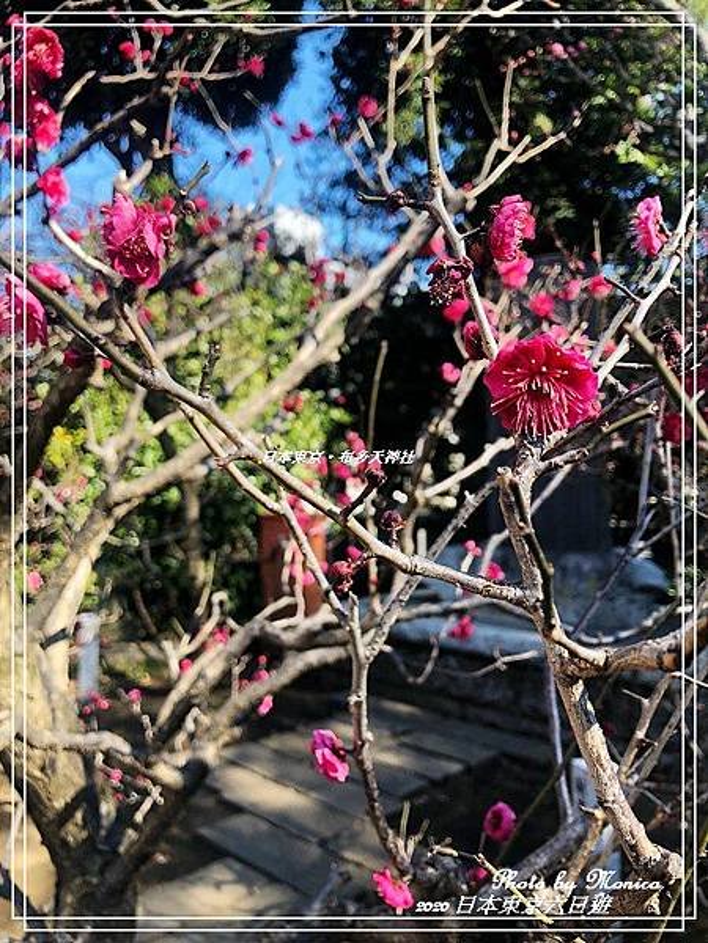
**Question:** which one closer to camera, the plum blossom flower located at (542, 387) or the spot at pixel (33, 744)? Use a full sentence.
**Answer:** In the comparison between the plum blossom flower located at (542, 387) and the spot at pixel (33, 744), the closer to the camera is the plum blossom flower located at (542, 387).

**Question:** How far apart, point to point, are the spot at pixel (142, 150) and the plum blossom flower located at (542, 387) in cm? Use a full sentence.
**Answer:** The Euclidean distance from the spot at pixel (142, 150) to the plum blossom flower located at (542, 387) measures 20.5 centimeters.

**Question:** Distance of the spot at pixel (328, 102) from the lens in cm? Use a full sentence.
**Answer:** From the viewpoint of this photo, the spot at pixel (328, 102) is 42.3 centimeters away.

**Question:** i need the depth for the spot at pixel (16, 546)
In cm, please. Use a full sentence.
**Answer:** The spot at pixel (16, 546) appears at a camera distance of 42.5 centimeters.

